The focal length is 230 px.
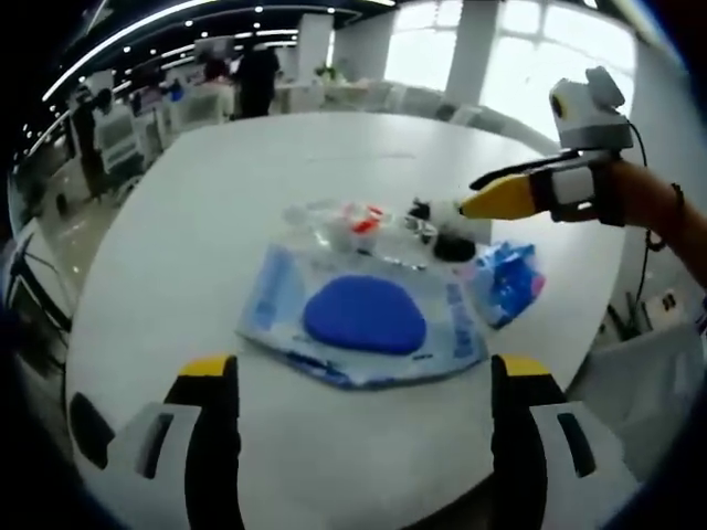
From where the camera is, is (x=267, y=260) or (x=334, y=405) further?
(x=267, y=260)

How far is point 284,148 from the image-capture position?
20.36 inches

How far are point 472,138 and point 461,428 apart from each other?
1.190 meters

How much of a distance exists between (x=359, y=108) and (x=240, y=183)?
2508 mm

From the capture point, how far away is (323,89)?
242.8cm

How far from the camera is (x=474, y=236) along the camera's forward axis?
0.898ft

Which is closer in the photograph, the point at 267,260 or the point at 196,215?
the point at 267,260

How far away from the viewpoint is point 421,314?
8.72 inches

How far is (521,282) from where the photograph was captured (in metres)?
0.253

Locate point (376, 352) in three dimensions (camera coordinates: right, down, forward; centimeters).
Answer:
(1.2, 8.0, 18.9)

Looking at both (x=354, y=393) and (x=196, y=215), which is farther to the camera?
(x=196, y=215)

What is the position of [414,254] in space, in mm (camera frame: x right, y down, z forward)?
(66, -6, 291)

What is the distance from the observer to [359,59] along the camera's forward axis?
367.8 centimetres

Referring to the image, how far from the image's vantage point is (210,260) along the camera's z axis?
9.50 inches

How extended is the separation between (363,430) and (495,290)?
0.668 ft

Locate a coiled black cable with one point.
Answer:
(451, 243)

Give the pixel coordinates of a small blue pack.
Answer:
(508, 282)

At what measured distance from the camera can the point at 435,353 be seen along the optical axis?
19.1 centimetres

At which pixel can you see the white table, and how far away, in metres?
(210,210), 0.310 metres

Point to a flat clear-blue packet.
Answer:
[363, 315]

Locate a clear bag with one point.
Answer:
(354, 225)

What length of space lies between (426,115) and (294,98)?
5.351 feet
